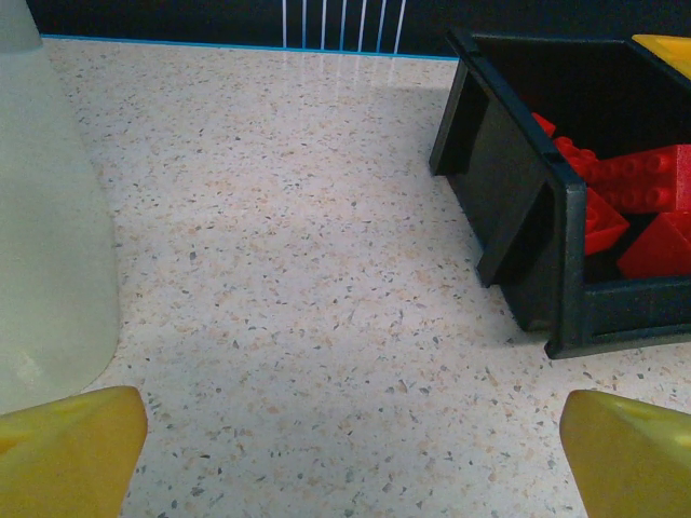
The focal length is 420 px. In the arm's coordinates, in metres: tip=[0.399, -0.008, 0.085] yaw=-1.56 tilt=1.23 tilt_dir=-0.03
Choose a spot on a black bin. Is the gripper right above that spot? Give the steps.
Black bin: pixel (518, 206)
Going straight down, the gripper lands at: (328, 498)
Offset right in the image ≈ 0.073 m
Offset up in the image ≈ 0.101 m
Image right, in the arm's axes = (cos(yaw), sin(yaw)) = (cos(-1.56), sin(-1.56)) = (0.011, -1.000)
Image up, in the arm's axes = (-sin(yaw), cos(yaw)) = (1.000, 0.011)
Move = offset right · image right + offset up · image up = 0.073 · (0.011, -1.000) + 0.101 · (1.000, 0.011) = (0.102, -0.072) m
New position = tip + move = (0.399, -0.008) + (0.102, -0.072) = (0.501, -0.080) m
Length of the move = √(0.102² + (-0.072)²) = 0.125 m
Lined up (within 0.02 m)? 0.125 ≥ 0.02, so no
